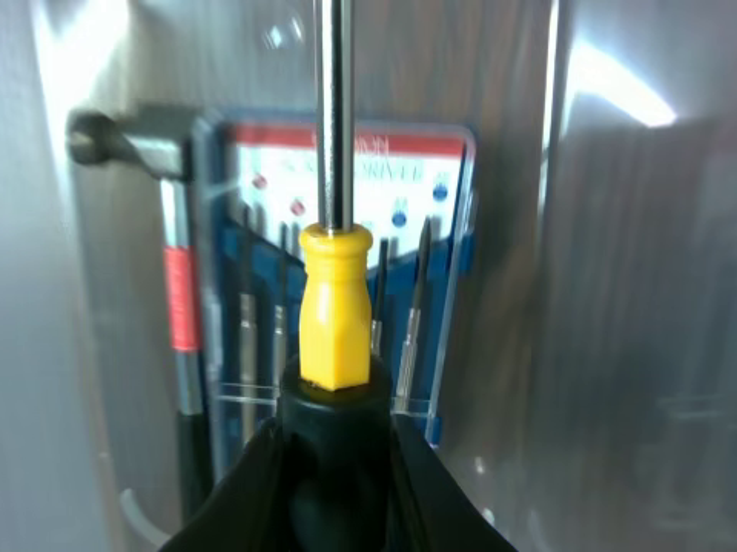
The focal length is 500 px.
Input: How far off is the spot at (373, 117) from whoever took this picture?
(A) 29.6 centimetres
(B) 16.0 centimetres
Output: B
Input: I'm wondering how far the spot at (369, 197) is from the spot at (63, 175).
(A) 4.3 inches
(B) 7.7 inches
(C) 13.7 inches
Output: A
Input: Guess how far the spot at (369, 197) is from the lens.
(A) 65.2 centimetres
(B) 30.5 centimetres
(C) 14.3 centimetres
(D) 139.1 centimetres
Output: C
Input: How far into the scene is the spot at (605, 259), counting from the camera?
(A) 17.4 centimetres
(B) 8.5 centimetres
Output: A
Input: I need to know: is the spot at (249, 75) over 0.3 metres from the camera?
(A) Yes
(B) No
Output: B
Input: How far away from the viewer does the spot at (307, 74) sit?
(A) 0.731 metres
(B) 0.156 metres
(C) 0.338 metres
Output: B
